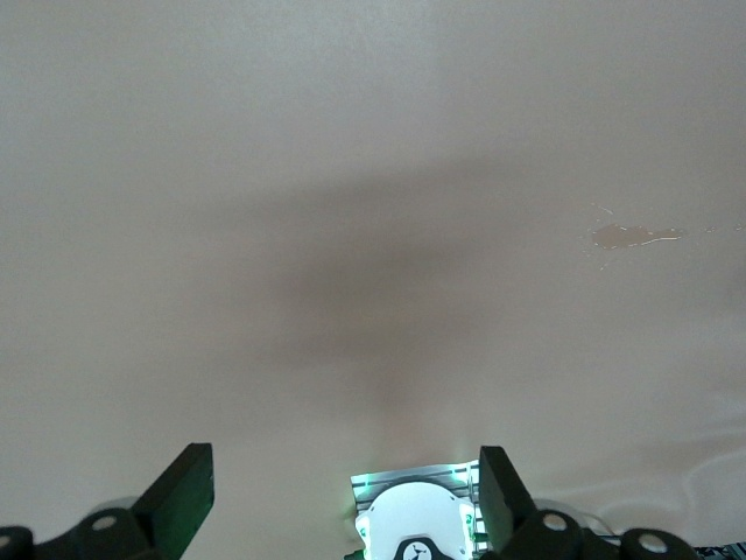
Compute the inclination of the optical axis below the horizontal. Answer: roughly 66 deg
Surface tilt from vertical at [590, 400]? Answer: roughly 90 deg
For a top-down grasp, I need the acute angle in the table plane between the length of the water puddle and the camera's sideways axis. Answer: roughly 0 deg
